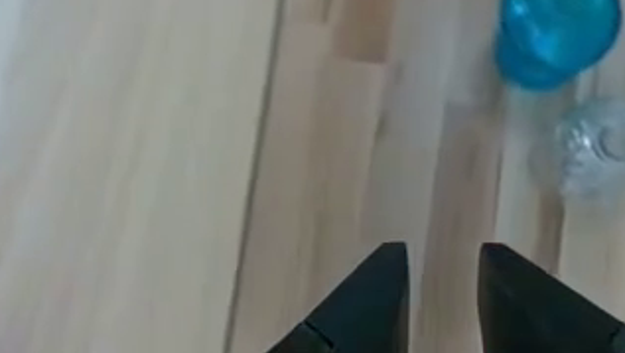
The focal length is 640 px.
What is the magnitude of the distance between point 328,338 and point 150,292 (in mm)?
228

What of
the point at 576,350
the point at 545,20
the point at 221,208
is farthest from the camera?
the point at 545,20

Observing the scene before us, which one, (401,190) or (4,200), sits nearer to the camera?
(4,200)

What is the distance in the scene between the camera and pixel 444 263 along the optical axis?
413 mm

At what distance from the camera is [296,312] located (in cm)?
42.2

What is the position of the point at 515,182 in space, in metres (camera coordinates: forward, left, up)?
(0.413, -0.136, -0.004)

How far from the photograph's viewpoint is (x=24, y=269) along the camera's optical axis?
0.29m

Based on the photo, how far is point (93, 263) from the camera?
291mm

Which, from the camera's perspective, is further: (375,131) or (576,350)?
(375,131)

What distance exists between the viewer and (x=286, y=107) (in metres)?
0.44

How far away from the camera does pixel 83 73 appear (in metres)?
0.30

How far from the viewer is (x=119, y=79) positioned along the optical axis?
11.85 inches

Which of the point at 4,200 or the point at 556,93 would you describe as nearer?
the point at 4,200

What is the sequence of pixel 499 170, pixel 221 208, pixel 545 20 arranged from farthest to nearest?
pixel 499 170, pixel 545 20, pixel 221 208

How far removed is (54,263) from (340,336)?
250mm

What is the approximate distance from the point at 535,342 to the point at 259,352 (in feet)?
1.20

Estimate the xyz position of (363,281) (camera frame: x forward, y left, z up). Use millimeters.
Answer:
(88, -7, -14)

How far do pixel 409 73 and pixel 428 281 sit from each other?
0.14 m

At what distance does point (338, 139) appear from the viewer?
0.43 m

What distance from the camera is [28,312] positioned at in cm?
29.1

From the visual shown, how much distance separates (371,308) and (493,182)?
0.35 metres

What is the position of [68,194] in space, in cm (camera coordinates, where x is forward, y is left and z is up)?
(29.7, 10.6, -0.8)

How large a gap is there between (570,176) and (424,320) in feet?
0.43
